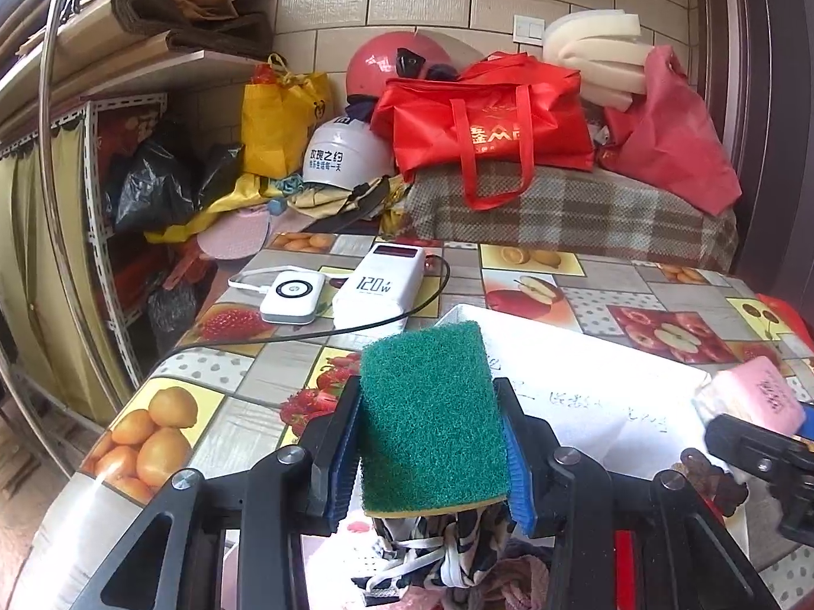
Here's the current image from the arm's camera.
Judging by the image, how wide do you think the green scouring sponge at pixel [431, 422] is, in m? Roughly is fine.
0.04 m
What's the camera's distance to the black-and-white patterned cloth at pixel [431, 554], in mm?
97 mm
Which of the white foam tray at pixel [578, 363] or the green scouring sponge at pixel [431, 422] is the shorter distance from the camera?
The green scouring sponge
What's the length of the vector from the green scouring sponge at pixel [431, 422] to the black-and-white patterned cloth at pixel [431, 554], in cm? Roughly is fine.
5 cm
